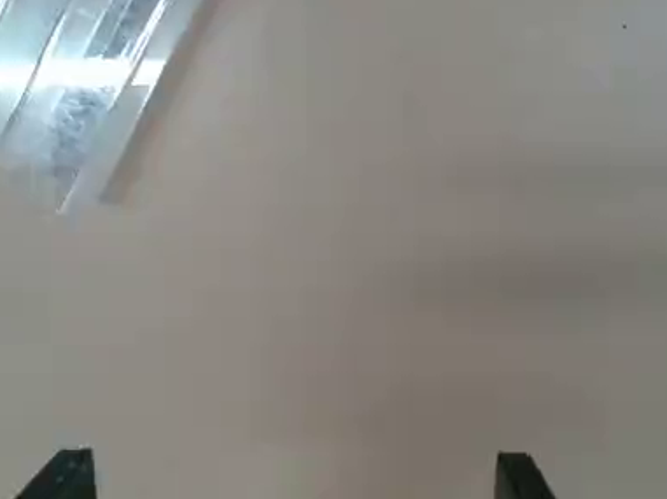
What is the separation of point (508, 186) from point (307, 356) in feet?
0.764

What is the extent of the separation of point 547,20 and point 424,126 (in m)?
0.133

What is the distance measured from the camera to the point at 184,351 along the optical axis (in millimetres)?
619

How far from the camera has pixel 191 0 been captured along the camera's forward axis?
557mm

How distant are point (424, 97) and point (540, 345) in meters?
0.244

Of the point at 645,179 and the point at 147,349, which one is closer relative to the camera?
the point at 645,179

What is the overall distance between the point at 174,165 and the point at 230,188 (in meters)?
0.052

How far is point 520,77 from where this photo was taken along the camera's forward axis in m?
0.567

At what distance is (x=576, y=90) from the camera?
0.568 meters

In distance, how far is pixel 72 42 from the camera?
0.555 metres

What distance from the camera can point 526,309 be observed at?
60.4 cm

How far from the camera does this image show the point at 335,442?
63.2 centimetres

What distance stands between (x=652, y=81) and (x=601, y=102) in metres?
0.045

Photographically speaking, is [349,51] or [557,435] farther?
[557,435]

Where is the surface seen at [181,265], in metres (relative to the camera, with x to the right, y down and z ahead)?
(-0.135, 0.014, 0.604)

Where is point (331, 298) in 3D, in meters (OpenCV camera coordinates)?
(-0.002, 0.043, 0.606)

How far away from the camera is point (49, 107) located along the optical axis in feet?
1.863

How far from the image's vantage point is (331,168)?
585mm

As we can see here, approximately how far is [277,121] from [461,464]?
35.6 centimetres

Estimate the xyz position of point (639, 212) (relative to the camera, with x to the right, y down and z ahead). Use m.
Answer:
(0.265, -0.032, 0.586)

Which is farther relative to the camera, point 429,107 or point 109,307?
point 109,307
